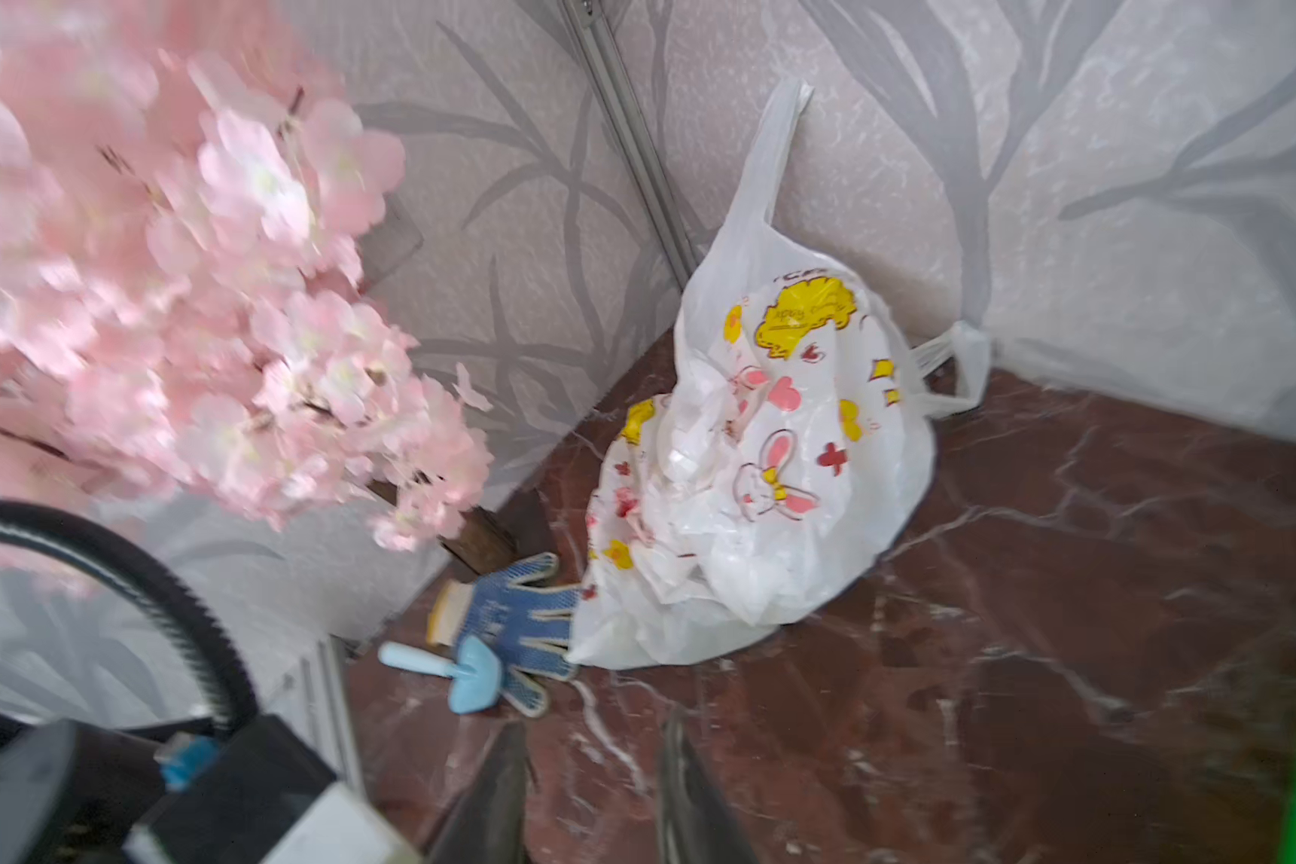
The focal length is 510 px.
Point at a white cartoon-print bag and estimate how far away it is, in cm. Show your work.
Position in the image: (767, 472)
Edges: (677, 366), (927, 482)
Span in the image = √((927 − 677)² + (482 − 366)²) = 276 px
Actual span ≈ 21.9 cm
Depth = focal length × actual span / span in the image = 510 × 21.9 / 276 = 40.5 cm
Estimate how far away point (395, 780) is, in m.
0.529
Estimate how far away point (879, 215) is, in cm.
49.4
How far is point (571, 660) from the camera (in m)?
0.453
